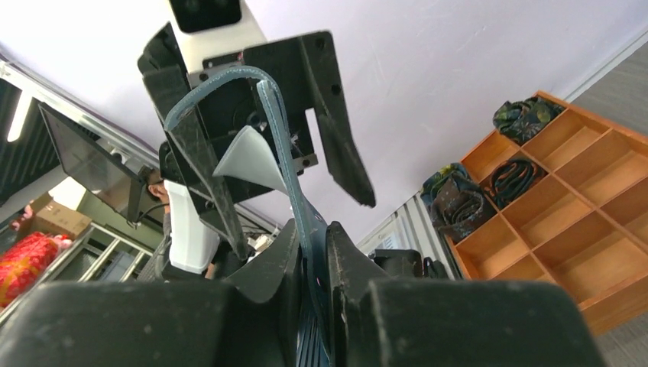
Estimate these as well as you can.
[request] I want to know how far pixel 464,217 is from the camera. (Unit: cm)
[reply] 54.4 centimeters.
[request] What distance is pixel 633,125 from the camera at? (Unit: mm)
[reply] 433 millimeters.
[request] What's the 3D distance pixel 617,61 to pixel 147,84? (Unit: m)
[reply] 0.698 meters.
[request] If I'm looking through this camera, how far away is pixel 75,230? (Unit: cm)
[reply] 357.7 centimeters.
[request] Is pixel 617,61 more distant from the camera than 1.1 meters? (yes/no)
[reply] No.
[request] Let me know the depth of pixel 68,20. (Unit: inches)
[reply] 22.8 inches.
